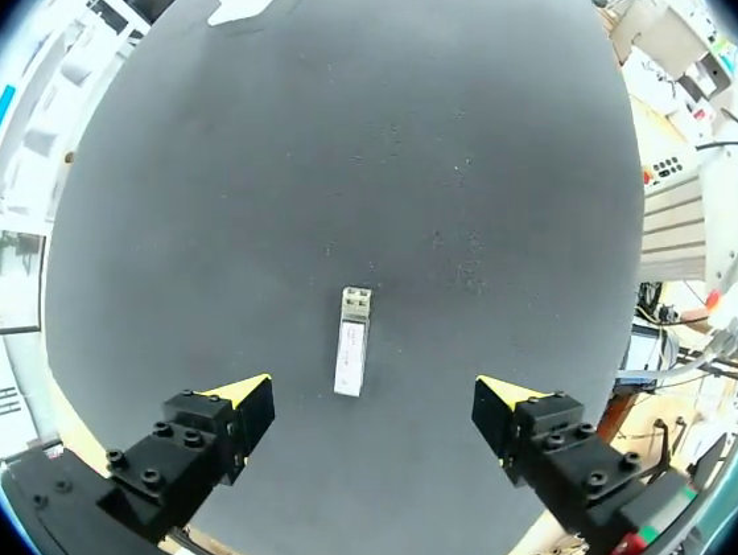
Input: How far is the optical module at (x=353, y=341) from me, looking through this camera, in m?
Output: 0.14 m
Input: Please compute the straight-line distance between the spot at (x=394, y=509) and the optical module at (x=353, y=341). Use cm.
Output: 12 cm
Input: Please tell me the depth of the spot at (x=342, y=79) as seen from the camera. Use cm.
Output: 15 cm
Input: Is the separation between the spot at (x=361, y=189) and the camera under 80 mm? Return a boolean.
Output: false
